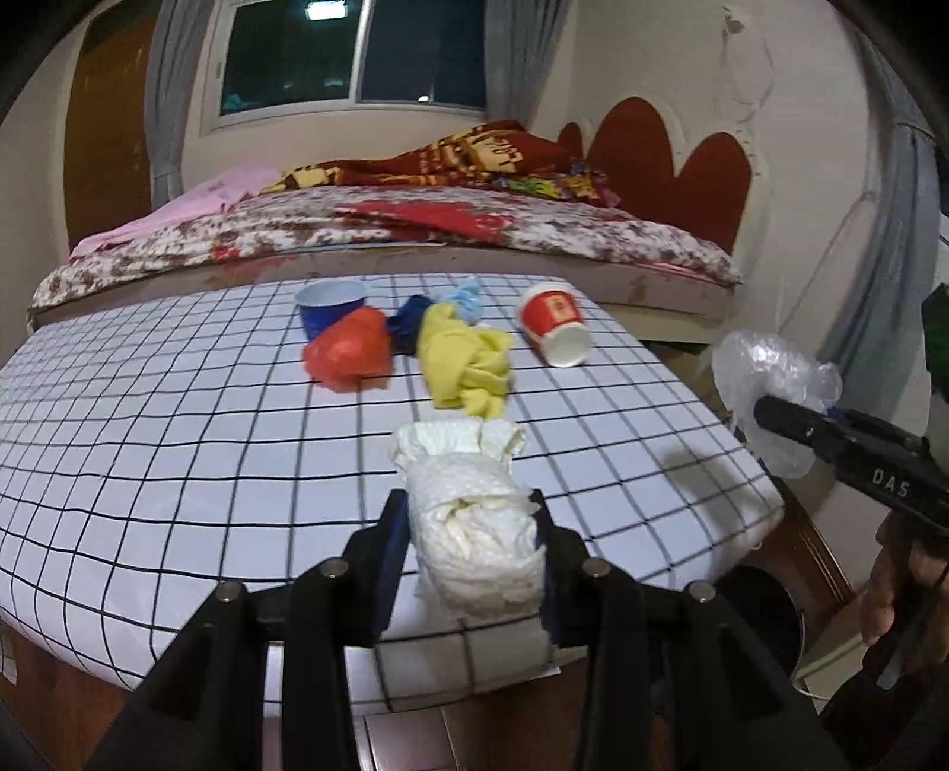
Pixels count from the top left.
Between the red plastic bag and the dark blue cloth at pixel (407, 321), the lens is nearest to the red plastic bag.
Between the yellow cloth at pixel (463, 362) and the blue cup at pixel (330, 306), the one more in the foreground is the yellow cloth.
Looking at the grid-patterned table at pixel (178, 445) and the crumpled white paper towel, the one further back is the grid-patterned table.
Side to side, the width of the tipped red paper cup at pixel (555, 324) is about 62 millimeters.
